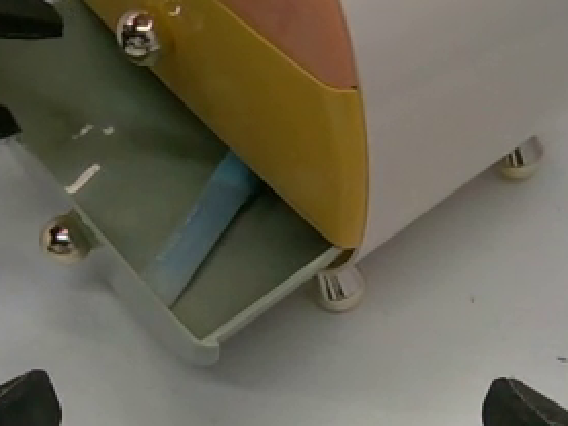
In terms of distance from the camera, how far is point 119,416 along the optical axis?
14.76 inches

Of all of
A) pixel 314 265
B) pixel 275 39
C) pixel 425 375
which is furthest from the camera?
pixel 425 375

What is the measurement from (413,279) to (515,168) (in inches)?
3.33

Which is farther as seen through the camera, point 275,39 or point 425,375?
point 425,375

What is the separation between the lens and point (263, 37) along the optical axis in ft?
0.87

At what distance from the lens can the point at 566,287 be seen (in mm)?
394

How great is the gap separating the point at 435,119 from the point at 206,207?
0.15m

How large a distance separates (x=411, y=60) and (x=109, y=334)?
225mm

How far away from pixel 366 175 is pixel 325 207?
1.25 inches

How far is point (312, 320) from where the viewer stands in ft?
1.30

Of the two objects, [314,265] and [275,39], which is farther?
[314,265]

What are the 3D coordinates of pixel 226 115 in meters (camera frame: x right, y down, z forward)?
(-0.023, -0.038, 0.326)

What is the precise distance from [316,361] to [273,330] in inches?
1.10

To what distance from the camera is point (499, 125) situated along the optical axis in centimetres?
31.7

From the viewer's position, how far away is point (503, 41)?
0.28 meters

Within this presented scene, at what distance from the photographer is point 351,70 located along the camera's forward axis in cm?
24.2

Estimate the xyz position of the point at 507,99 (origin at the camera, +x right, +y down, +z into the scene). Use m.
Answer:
(0.084, -0.042, 0.305)

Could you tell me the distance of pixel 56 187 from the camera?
35.7cm

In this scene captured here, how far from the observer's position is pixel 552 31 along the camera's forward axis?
294 millimetres

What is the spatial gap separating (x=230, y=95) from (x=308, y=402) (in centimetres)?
14.8

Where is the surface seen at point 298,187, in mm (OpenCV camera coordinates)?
(5, -9, 306)

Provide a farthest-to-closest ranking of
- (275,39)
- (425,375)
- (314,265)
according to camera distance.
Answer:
(425,375) > (314,265) > (275,39)
